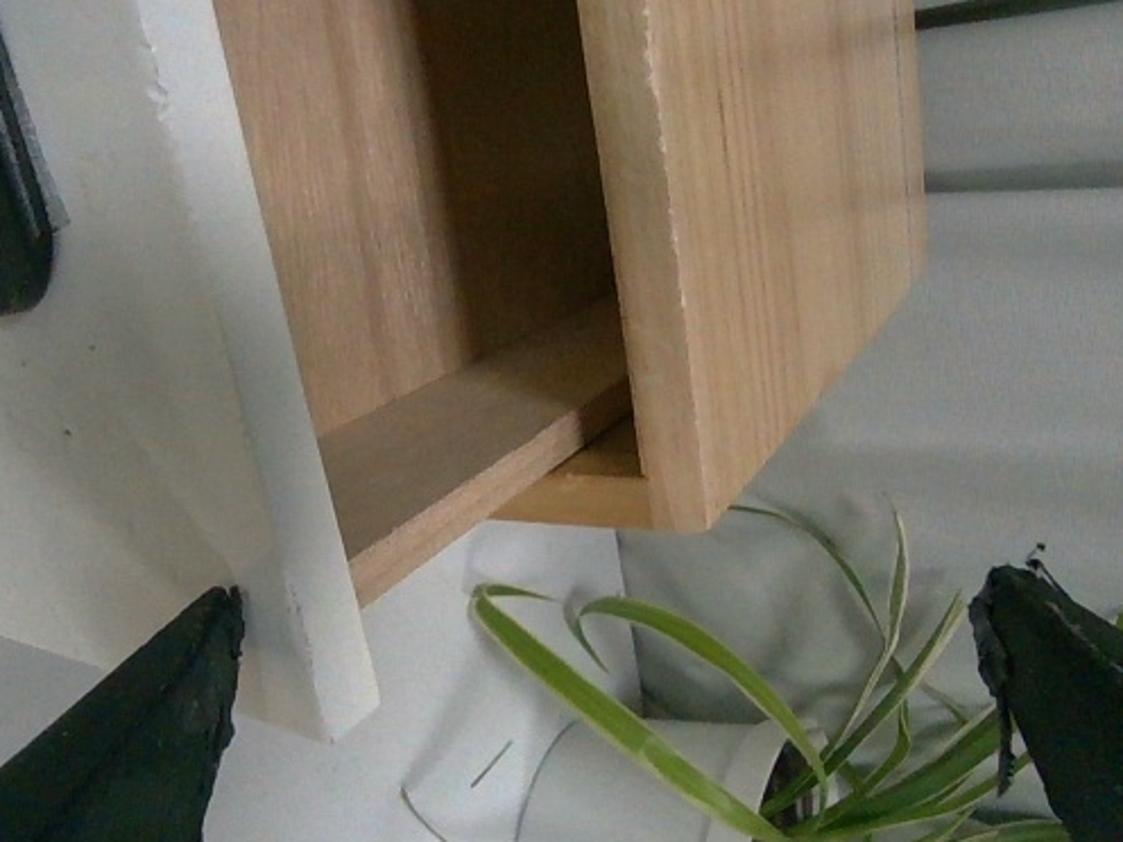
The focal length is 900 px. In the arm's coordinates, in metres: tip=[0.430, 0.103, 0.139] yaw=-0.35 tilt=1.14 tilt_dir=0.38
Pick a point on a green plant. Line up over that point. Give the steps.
Green plant: at (703, 782)
Going straight down, the gripper lands at: (81, 561)
Error right in the image: about 0.306 m
Error up in the image: about -0.109 m
Image right, in the arm's axes = (cos(yaw), sin(yaw)) = (cos(-0.35), sin(-0.35)) = (0.939, -0.343)
Image up, in the arm's axes = (-sin(yaw), cos(yaw)) = (0.343, 0.939)
Move = error right * image right + error up * image up = 0.306 * (0.939, -0.343) + (-0.109) * (0.343, 0.939) = (0.250, -0.207) m
Target = tip + move = (0.430, 0.103) + (0.250, -0.207) = (0.680, -0.104) m
Length of the move = sqrt(0.250^2 + (-0.207)^2) = 0.325 m
Lined up before the move (within 0.02 m)? 0.325 >= 0.02, so no
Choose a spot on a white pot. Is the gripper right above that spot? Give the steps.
White pot: at (592, 804)
Going straight down, the gripper lands at: (81, 561)
Error right in the image: about 0.353 m
Error up in the image: about -0.144 m
Image right, in the arm's axes = (cos(yaw), sin(yaw)) = (cos(-0.35), sin(-0.35)) = (0.939, -0.343)
Image up, in the arm's axes = (-sin(yaw), cos(yaw)) = (0.343, 0.939)
Move = error right * image right + error up * image up = 0.353 * (0.939, -0.343) + (-0.144) * (0.343, 0.939) = (0.282, -0.256) m
Target = tip + move = (0.430, 0.103) + (0.282, -0.256) = (0.712, -0.153) m
Length of the move = sqrt(0.282^2 + (-0.256)^2) = 0.381 m
Lined up (within 0.02 m)? 0.381 >= 0.02, so no
